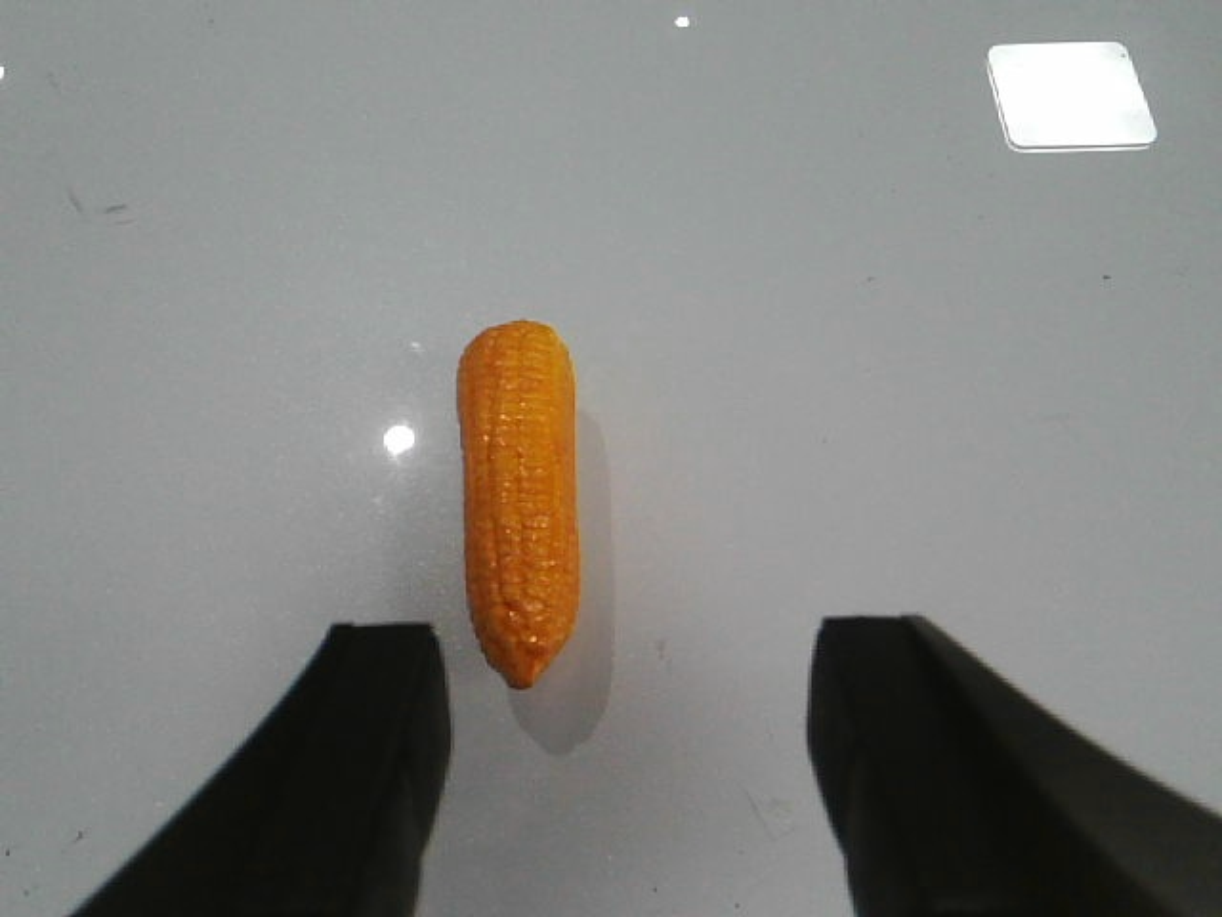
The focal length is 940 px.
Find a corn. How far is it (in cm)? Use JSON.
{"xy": [516, 371], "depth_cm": 33.7}
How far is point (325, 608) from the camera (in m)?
0.34
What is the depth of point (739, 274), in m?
0.41
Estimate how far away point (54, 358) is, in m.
0.40
